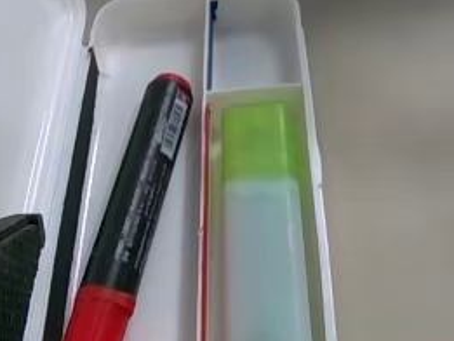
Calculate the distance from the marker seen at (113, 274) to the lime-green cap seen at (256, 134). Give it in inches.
Close to 3 inches.
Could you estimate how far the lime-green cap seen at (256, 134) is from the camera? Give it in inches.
9 inches or so.
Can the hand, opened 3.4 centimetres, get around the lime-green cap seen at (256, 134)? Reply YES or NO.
YES
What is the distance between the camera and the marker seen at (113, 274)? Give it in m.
Close to 0.21 metres.
